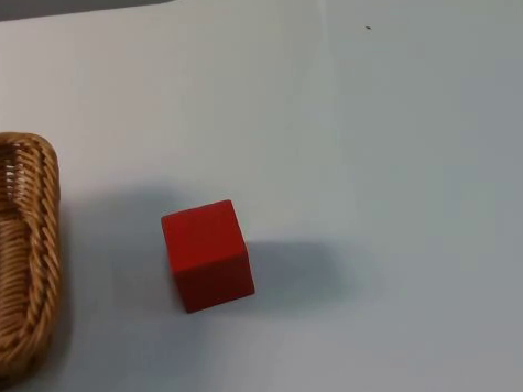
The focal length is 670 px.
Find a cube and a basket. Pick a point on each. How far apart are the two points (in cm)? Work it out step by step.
Cube: at (207, 253), depth ≈ 43.2 cm
Basket: at (18, 256), depth ≈ 48.0 cm
Gap in the image plane ≈ 14.2 cm
Depth gap = 48.0 − 43.2 = 4.8 cm
Total distance = √(gap in the image plane² + depth gap²) = √(14.2² + 4.8²) = 15.0 cm
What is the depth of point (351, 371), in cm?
43.0
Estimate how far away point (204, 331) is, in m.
0.453
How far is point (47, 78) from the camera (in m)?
0.646
